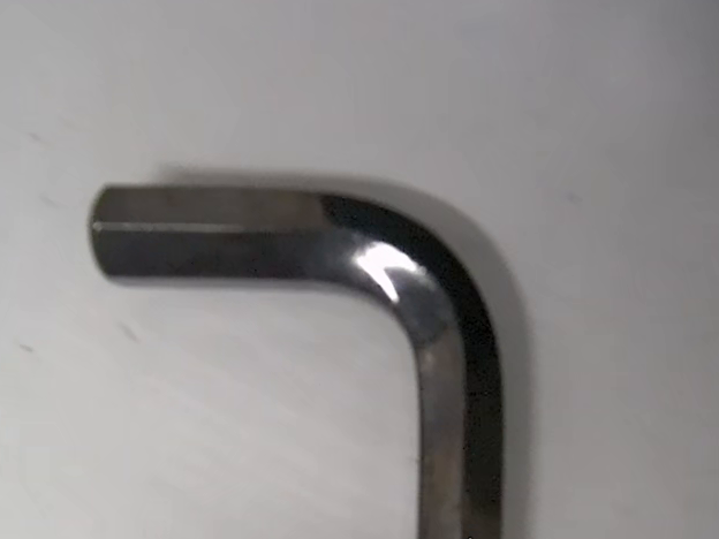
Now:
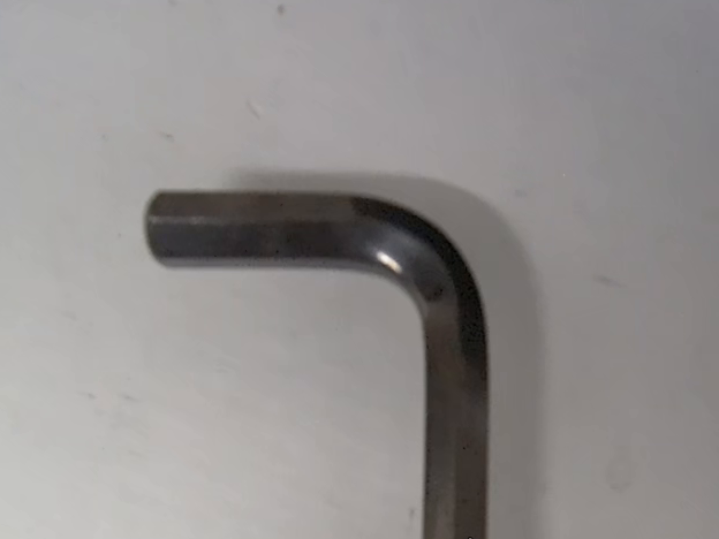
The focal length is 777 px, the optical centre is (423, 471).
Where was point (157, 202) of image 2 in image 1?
moved
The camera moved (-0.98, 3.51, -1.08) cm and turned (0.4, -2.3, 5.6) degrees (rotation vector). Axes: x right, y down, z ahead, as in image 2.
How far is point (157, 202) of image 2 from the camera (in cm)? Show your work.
Match in image 1: it moved, so can't triangulate
Depth by eye ≈ 10.4 cm
